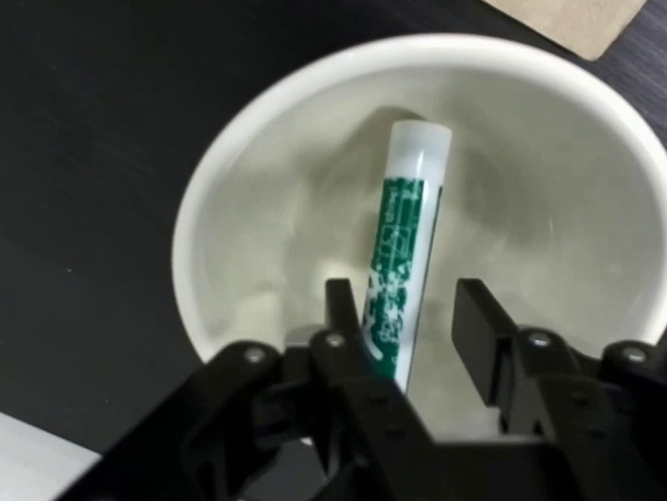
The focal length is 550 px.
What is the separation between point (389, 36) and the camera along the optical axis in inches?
6.72

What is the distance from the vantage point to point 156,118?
0.185m

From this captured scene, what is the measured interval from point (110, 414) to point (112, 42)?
175 mm

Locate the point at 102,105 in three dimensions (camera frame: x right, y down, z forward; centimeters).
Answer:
(-7.9, -4.9, 18.2)

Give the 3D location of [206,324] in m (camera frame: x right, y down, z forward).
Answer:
(-0.036, 0.021, 0.153)

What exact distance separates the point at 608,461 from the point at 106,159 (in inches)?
6.93

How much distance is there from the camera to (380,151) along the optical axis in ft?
0.602

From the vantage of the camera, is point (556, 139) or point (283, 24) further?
point (283, 24)

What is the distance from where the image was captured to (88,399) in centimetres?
25.5

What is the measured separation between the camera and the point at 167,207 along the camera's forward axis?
20.2 cm

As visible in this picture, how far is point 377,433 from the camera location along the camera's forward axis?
0.292 ft

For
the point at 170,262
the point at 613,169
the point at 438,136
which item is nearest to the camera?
the point at 613,169

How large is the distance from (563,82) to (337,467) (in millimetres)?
91

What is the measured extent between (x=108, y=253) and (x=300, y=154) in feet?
0.313

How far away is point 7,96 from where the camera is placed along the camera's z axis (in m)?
0.181

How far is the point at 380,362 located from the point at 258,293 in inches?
1.78

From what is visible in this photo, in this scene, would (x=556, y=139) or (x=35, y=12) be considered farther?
(x=35, y=12)

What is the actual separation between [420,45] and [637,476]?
3.37 inches

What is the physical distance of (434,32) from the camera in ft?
0.558

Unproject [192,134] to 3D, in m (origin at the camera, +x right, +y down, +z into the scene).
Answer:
(-0.049, -0.040, 0.187)

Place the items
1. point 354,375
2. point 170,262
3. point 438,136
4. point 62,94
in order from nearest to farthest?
point 354,375 → point 438,136 → point 62,94 → point 170,262

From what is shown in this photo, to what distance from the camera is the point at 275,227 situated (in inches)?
7.21

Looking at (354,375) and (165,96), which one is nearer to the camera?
(354,375)
